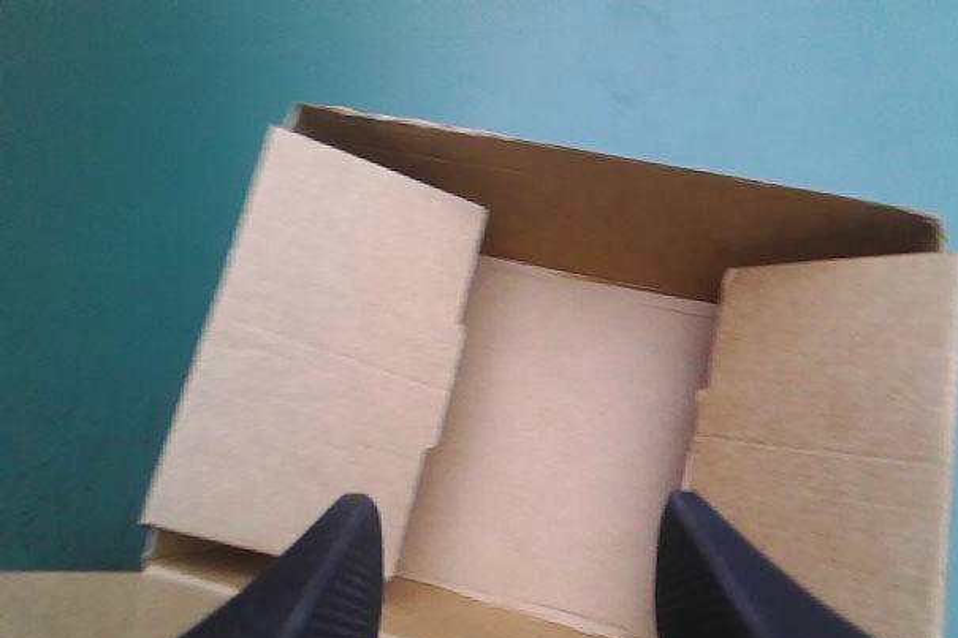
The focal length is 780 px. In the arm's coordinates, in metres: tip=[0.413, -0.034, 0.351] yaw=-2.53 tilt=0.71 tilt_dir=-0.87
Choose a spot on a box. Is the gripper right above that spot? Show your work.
Box: at (512, 339)
Where the gripper would land: (548, 603)
Error right in the image ≈ -0.019 m
Error up in the image ≈ 0.138 m
Image right, in the arm's axes = (cos(yaw), sin(yaw)) = (cos(-2.53), sin(-2.53)) = (-0.819, -0.574)
Image up, in the arm's axes = (-sin(yaw), cos(yaw)) = (0.574, -0.819)
Move = error right × image right + error up × image up = -0.019 × (-0.819, -0.574) + 0.138 × (0.574, -0.819) = (0.095, -0.102) m
Goal = tip + move = (0.413, -0.034) + (0.095, -0.102) = (0.508, -0.136) m
Length of the move = √(0.095² + (-0.102)²) = 0.139 m
Lined up (within 0.02 m)? 0.139 ≥ 0.02, so no
